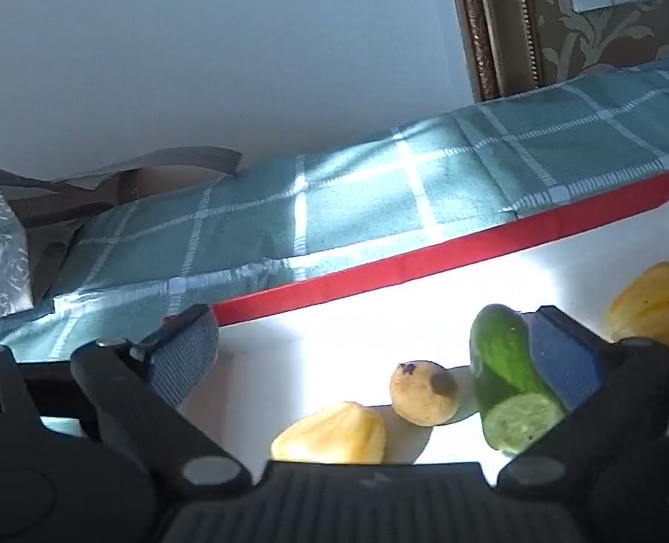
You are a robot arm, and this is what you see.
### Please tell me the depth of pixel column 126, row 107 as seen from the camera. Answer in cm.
62.1

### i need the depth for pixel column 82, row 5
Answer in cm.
54.8

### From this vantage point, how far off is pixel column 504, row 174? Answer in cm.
38.8

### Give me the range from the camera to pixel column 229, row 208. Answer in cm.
46.0

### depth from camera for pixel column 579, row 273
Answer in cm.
27.6

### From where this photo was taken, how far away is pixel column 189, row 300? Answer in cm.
36.4

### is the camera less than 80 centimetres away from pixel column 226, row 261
Yes

